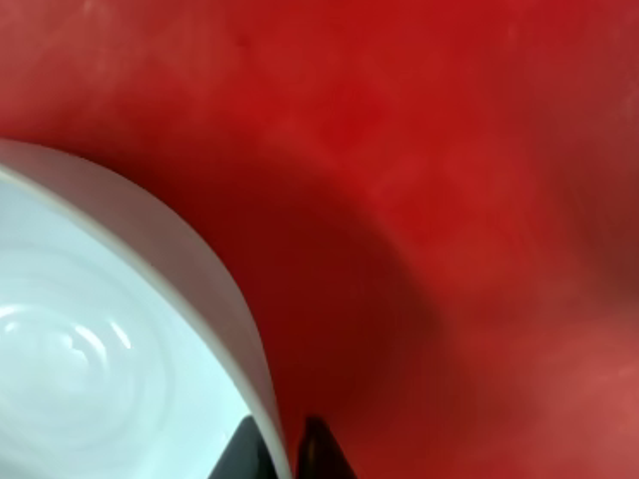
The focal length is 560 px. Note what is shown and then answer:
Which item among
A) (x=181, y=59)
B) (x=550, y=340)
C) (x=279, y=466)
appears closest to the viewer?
(x=279, y=466)

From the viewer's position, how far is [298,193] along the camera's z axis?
0.105 meters

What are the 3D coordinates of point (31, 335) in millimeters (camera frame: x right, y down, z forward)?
(-59, 20, 111)

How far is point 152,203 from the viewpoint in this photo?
0.332 ft

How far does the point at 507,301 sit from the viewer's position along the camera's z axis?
0.374 feet

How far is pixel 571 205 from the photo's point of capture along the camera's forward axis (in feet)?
0.351

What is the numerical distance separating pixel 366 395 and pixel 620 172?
6.7 cm

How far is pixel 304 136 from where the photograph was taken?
0.333ft

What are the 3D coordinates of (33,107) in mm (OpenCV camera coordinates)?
(-52, -24, 99)

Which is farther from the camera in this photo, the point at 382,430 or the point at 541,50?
the point at 382,430

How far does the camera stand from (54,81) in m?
0.097

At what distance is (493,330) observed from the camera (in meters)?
0.116

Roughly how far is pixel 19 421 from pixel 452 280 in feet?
0.323

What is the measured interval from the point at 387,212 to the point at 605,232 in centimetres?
4.2

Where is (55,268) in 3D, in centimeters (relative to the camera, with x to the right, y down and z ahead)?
(-5.1, 0.6, 10.6)

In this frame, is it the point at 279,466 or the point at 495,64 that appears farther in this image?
the point at 495,64

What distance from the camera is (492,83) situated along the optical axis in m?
0.099

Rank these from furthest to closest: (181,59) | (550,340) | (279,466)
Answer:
(550,340) → (181,59) → (279,466)

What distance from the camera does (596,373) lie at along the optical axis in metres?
0.120

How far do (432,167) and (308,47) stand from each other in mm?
31

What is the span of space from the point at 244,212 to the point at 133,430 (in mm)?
55

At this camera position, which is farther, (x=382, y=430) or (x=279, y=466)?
(x=382, y=430)

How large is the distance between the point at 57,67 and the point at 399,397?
94 millimetres
